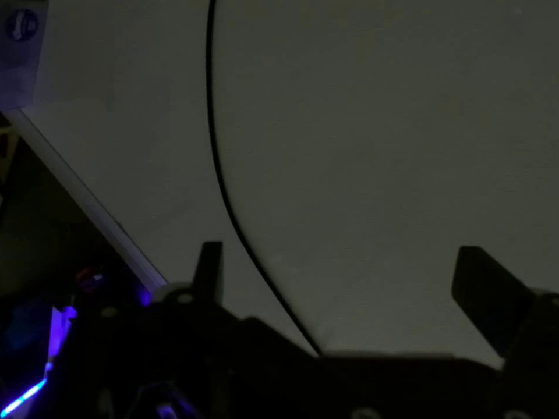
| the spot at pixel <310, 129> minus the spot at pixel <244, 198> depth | -46 mm. |
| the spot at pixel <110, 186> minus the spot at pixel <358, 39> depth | 155 mm. |
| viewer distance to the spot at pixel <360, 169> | 279 mm. |
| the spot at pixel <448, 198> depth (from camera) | 258 mm. |
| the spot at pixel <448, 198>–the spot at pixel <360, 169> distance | 56 mm. |
